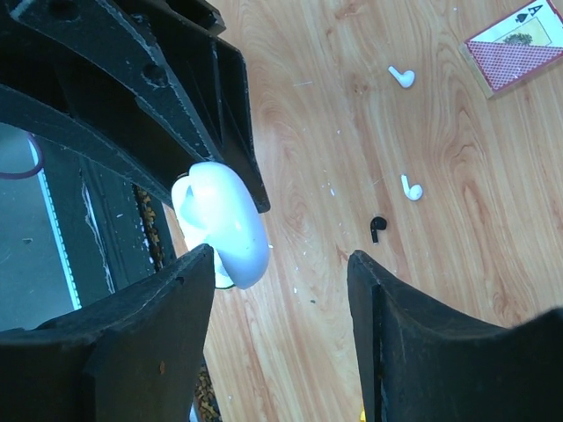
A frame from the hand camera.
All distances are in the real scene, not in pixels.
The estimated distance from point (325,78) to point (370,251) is 20.9 centimeters.
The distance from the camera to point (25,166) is 52.1 centimeters.
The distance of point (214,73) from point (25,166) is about 47.4 centimeters.
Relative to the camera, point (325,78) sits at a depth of 43.8 centimeters.
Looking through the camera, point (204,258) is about 13.6 centimeters away.
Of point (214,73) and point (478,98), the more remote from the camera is point (478,98).
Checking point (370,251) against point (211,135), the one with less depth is point (211,135).
